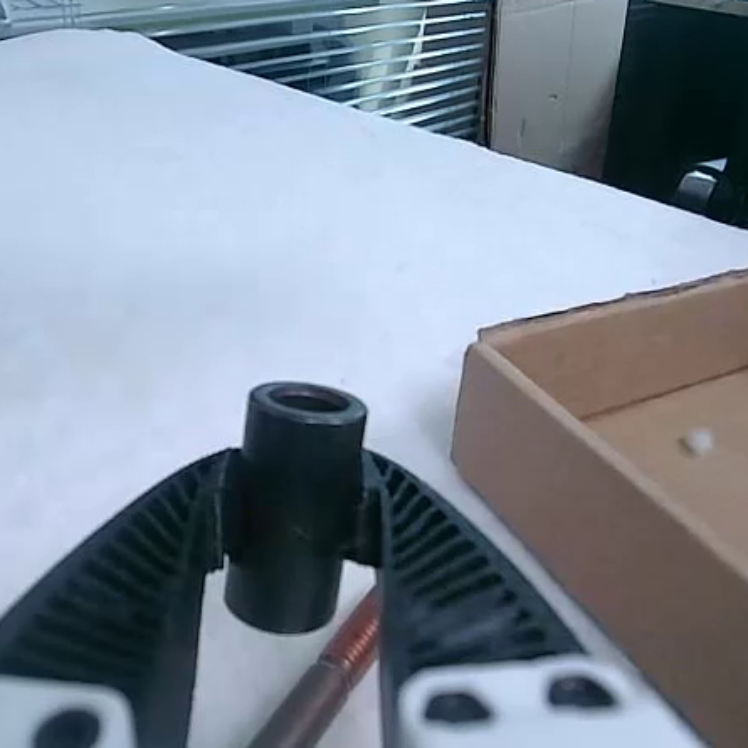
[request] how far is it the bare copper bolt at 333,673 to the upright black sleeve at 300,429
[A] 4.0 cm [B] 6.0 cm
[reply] [B] 6.0 cm
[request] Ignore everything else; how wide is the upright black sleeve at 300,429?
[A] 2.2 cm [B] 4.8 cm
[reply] [A] 2.2 cm
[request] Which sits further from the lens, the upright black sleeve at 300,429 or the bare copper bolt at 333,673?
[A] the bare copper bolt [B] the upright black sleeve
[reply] [A] the bare copper bolt
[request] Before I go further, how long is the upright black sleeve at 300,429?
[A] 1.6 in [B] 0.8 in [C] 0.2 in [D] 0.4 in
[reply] [A] 1.6 in
